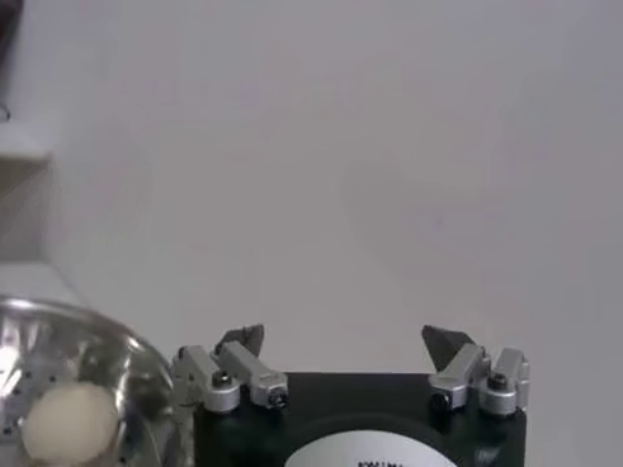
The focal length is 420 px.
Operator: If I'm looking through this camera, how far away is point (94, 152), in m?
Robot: 0.792 m
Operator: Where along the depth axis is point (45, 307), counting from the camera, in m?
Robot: 0.437 m
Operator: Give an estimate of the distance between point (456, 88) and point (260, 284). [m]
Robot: 0.351 m
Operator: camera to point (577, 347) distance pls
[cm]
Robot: 37.2 cm
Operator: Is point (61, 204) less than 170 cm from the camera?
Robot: yep
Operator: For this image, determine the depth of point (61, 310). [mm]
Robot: 442 mm
